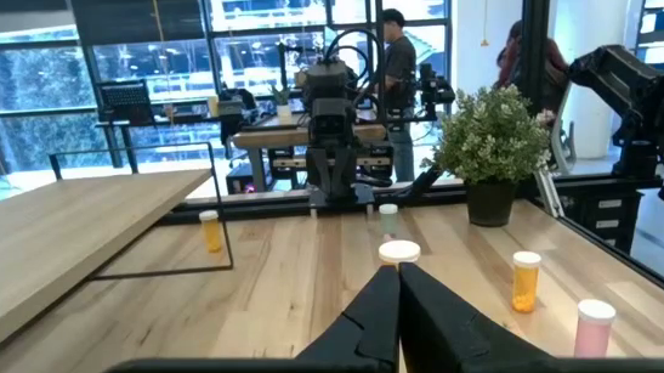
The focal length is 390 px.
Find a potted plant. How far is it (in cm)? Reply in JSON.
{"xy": [493, 150], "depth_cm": 55.8}
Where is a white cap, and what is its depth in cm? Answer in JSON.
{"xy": [595, 311], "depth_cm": 31.0}
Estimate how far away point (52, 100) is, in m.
3.768
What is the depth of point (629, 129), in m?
0.779
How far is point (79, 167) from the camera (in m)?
3.890
